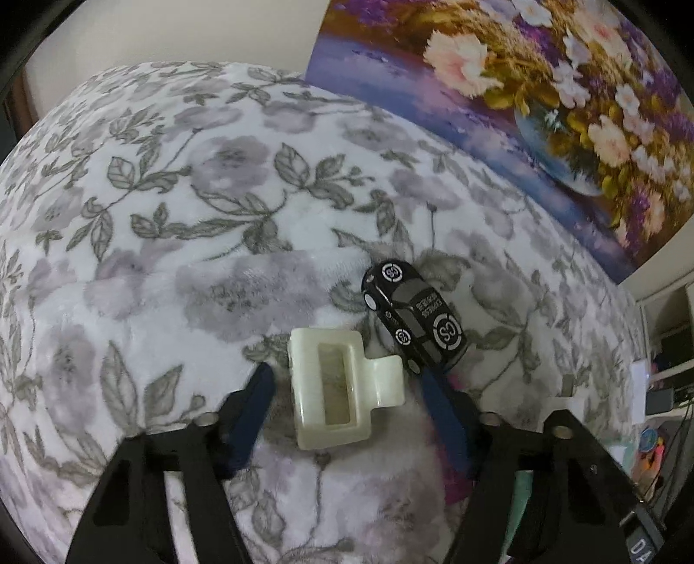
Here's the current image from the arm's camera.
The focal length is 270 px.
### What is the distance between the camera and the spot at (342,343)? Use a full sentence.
From the look of it, the spot at (342,343) is 11.5 cm from the camera.

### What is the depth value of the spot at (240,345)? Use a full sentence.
Looking through the camera, the spot at (240,345) is about 12.6 cm away.

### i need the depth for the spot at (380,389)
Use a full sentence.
In camera coordinates, the spot at (380,389) has a depth of 11.7 cm.

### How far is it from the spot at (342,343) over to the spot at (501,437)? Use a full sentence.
The spot at (342,343) and the spot at (501,437) are 7.5 cm apart.

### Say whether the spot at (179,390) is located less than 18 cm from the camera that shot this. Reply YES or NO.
YES

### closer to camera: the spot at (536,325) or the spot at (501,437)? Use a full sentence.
Of the two, the spot at (536,325) and the spot at (501,437), the one nearest the camera is the spot at (501,437).

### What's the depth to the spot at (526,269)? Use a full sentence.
The spot at (526,269) has a depth from the camera of 20.6 cm.

